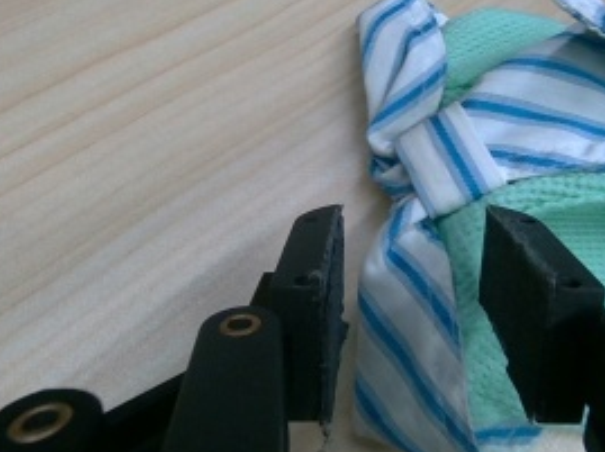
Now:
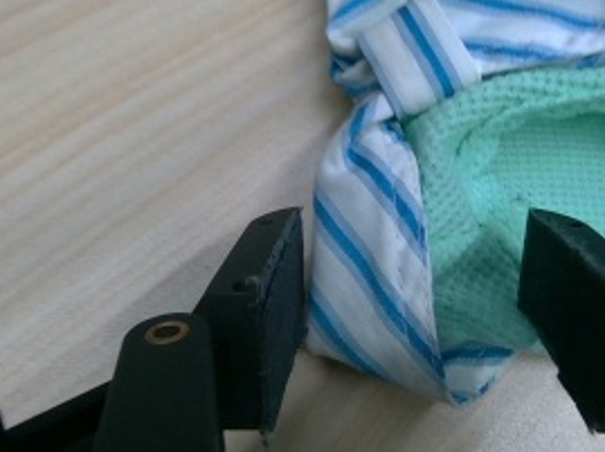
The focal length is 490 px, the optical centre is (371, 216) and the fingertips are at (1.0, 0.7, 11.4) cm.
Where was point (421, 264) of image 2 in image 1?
[456, 359]
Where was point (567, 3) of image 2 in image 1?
[586, 112]
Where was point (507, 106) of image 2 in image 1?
[529, 206]
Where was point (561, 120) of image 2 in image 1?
[580, 220]
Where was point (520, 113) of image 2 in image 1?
[541, 212]
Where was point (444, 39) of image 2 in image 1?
[471, 147]
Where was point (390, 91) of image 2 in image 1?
[422, 193]
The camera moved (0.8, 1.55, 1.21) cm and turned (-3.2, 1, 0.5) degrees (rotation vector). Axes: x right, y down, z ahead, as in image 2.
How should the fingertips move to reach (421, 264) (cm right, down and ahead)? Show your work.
In image 1: (456, 359)
Lens distortion: small
Without the rotation = (456, 359) rotated by (3.2, -1, -0.5) degrees = (447, 329)
Disparity in y = 329 - 264 = 65 px
Pixels from centre = 329 - 216 = 113 px
Depth = (focal length * move down - pixels from centre * move ahead) / disparity = (490 * 1.55 - 113 * 1.21) / 65 = (759.5 - 136.73) / 65 = 622.77 / 65 = 9.6 cm
Right of the camera = (x - centre x) * depth / focal length = (421 - 371) * 9.6 / 490 = 1.0 cm
Down from the camera = (y - centre y) * depth / focal length = (264 - 216) * 9.6 / 490 = 0.9 cm
Offset = (right, down, depth) - fingertips = (1.0, 0.9, 9.6) - (1.0, 0.7, 11.4) = (0.0, 0.2, -1.8) cm
Is that point where the fingertips would close? yes
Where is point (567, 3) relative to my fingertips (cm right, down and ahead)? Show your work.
In image 1: (586, 112)
Lens distortion: small
Without the rotation = (586, 112) rotated by (3.2, -1, -0.5) degrees = (578, 82)
Disparity in y = 82 - 3 = 79 px
Pixels from centre = 82 - 216 = -134 px
Depth = (focal length * move down - pixels from centre * move ahead) / disparity = (490 * 1.55 - (-134) * 1.21) / 79 = (759.5 - (-162.14)) / 79 = 921.64 / 79 = 11.7 cm
Right of the camera = (x - centre x) * depth / focal length = (567 - 371) * 11.7 / 490 = 4.7 cm
Down from the camera = (y - centre y) * depth / focal length = (3 - 216) * 11.7 / 490 = -5.1 cm
Offset = (right, down, depth) - fingertips = (4.7, -5.1, 11.7) - (1.0, 0.7, 11.4) = (3.7, -5.8, 0.3) cm
Is that point where the fingertips would close? no
